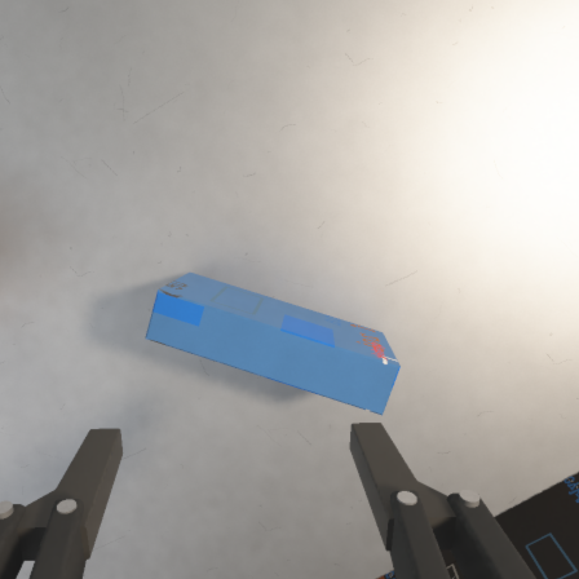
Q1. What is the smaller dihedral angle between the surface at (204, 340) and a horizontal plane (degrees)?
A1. 0

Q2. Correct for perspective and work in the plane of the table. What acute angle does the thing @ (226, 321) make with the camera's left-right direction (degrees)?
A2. 17

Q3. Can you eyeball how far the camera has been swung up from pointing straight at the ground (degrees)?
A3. 9

